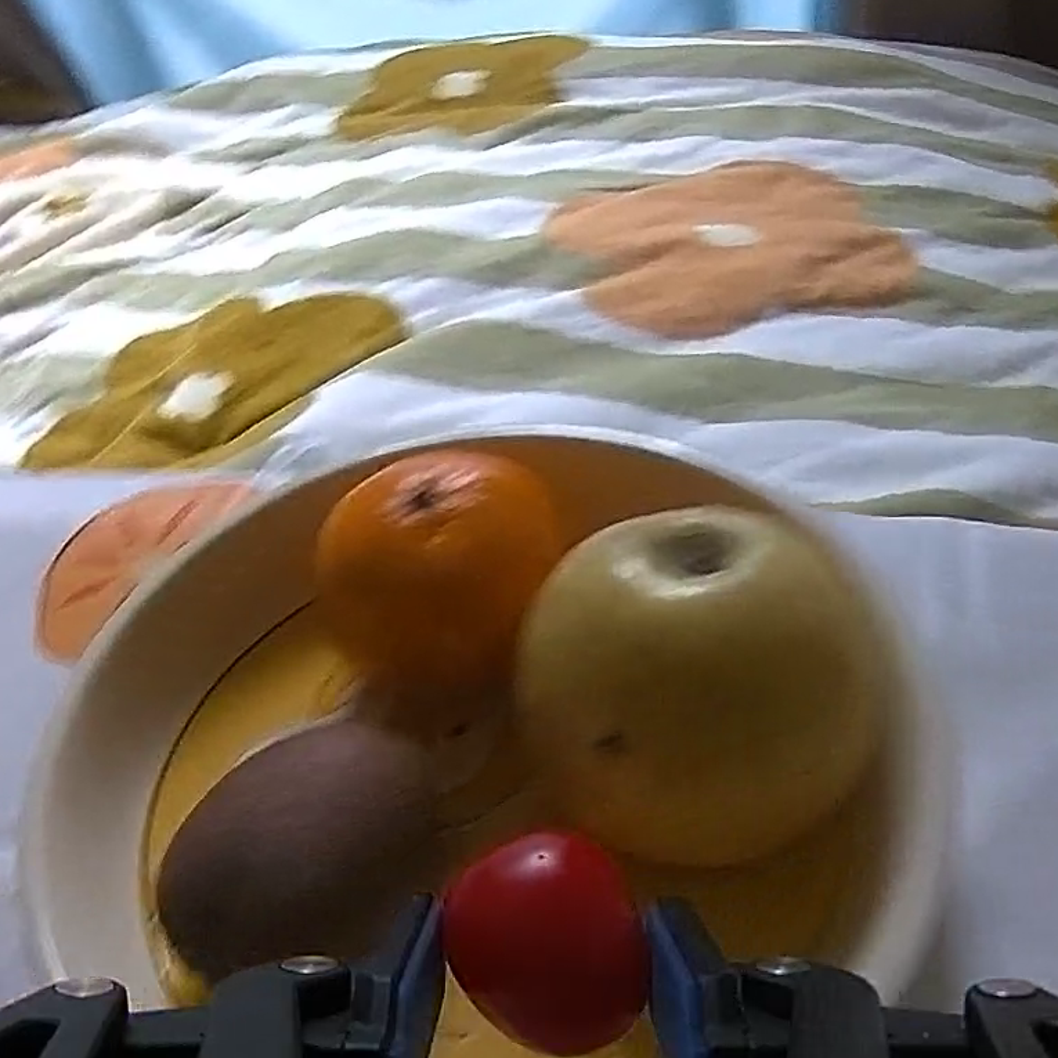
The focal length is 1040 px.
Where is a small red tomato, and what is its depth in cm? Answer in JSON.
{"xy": [541, 921], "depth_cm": 13.0}
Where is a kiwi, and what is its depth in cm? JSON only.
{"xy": [303, 852], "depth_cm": 19.0}
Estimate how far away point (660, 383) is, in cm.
63.0
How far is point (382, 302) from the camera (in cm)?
72.4
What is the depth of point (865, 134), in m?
0.817
